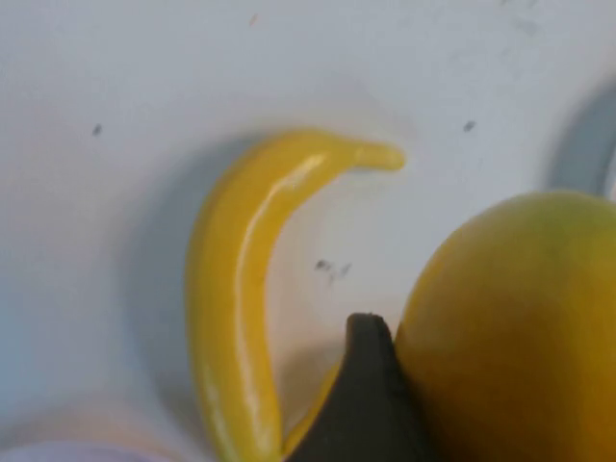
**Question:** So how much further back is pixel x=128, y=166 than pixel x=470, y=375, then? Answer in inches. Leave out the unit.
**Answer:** 8.0

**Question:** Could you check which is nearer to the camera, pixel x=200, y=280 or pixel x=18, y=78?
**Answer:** pixel x=200, y=280

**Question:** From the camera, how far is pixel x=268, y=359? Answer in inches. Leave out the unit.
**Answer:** 10.3

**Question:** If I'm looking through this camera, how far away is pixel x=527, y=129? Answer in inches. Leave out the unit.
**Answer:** 11.4

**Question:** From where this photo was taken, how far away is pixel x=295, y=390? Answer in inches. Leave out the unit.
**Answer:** 11.3

